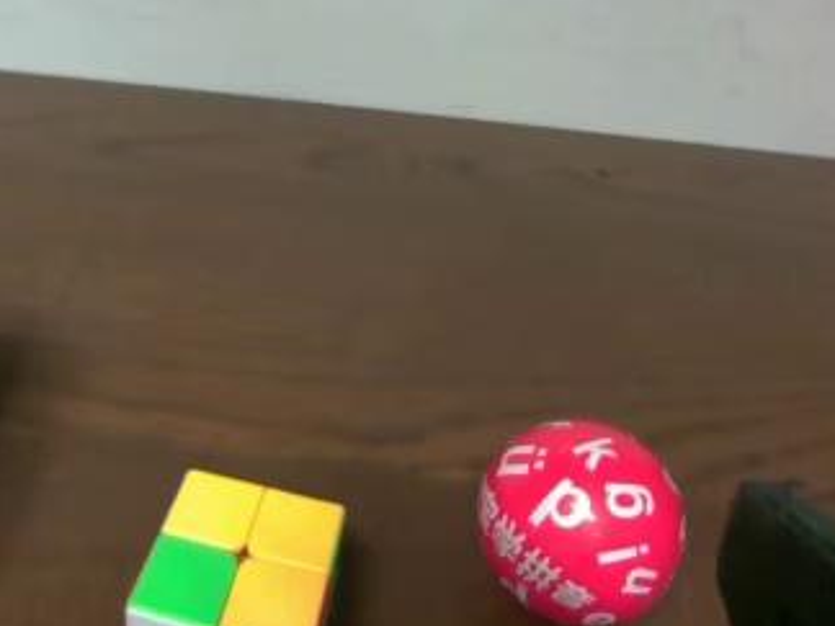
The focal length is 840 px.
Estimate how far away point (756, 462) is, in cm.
34.4
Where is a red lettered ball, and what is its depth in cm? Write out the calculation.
Position in the image: (583, 524)
Opposite edges: (512, 592), (651, 454)
Size in pixels = √((651 - 512)² + (592 - 454)²) = 196 px
Physical size ≈ 6.0 cm
Depth = focal length × physical size / size in pixels = 840 × 6.0 / 196 = 25.7 cm
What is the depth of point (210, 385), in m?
0.354
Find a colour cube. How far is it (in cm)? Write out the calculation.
Position in the image: (228, 606)
Opposite edges: (138, 579), (325, 617)
Size in pixels = √((325 - 138)² + (617 - 579)²) = 191 px
Physical size ≈ 4.9 cm
Depth = focal length × physical size / size in pixels = 840 × 4.9 / 191 = 21.5 cm
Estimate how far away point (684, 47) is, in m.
0.582
